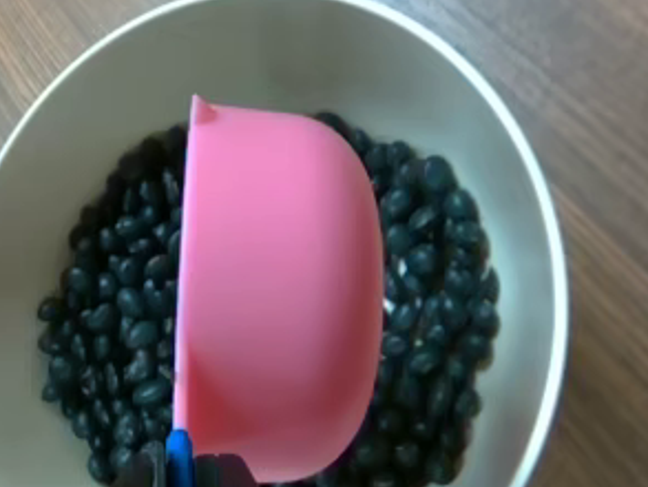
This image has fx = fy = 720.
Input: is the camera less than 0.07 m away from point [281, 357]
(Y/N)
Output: N.
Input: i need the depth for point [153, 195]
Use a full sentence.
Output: From where the picture was taken, point [153, 195] is about 0.23 m away.
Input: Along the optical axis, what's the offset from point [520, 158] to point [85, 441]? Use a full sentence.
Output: Subtracting the depth of point [520, 158] from that of point [85, 441] gives 0.06 m.
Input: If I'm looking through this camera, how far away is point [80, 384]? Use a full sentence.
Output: Point [80, 384] is at a depth of 0.22 m.
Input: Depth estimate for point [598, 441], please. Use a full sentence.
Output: The distance from the camera to point [598, 441] comes out to 0.24 m.
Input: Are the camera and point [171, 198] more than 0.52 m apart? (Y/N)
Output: N.
